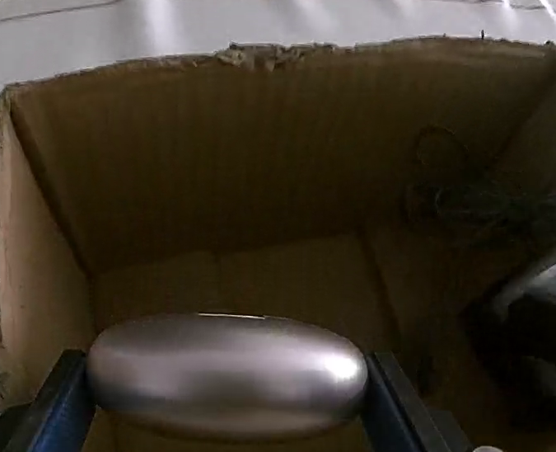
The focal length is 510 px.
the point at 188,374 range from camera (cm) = 9.4
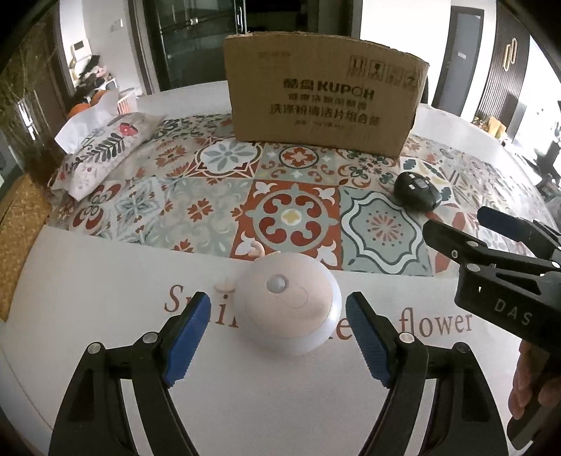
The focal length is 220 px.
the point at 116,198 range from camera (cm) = 22.8
